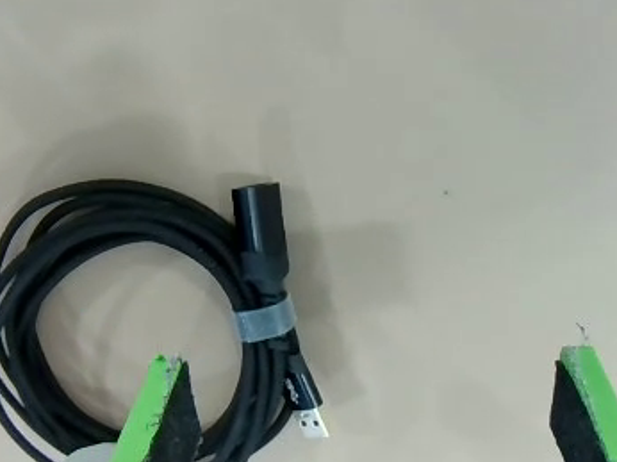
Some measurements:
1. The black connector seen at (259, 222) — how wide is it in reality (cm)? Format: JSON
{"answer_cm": 1.5}
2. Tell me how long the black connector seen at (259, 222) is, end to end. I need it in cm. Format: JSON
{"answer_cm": 3.9}
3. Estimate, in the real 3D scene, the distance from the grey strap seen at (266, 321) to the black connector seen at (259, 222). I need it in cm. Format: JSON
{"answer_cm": 3.3}
